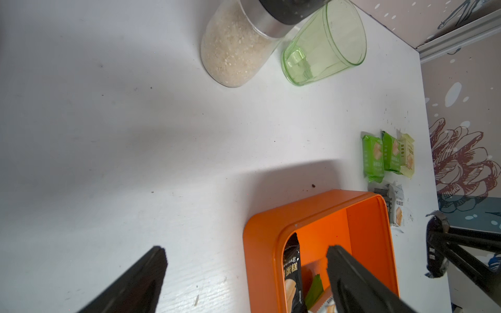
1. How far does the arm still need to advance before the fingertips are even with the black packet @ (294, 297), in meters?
0.034
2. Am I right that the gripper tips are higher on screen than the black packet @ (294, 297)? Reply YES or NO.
YES
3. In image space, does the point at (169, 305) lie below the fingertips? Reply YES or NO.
YES
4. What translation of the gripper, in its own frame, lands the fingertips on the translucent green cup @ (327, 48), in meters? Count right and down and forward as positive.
[+0.082, -0.097, +0.144]
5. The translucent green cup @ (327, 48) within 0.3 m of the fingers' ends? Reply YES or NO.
YES
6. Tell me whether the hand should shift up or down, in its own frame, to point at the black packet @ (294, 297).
down
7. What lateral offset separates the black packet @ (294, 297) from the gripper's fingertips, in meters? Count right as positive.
+0.047
